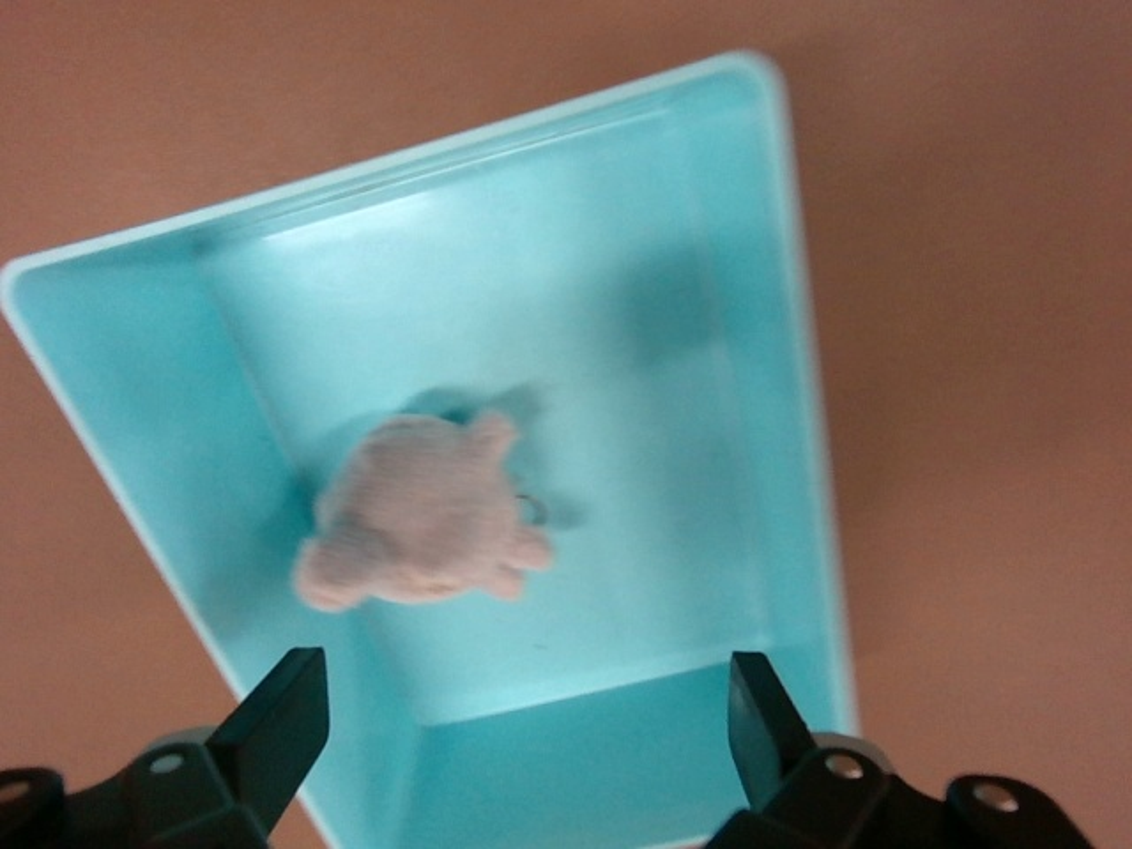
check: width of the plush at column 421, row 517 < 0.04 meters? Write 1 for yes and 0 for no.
0
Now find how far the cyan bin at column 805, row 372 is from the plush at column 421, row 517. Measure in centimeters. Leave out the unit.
15.8
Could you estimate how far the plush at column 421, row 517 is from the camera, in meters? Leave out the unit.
0.280
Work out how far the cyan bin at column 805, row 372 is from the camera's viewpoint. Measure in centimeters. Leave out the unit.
23.0
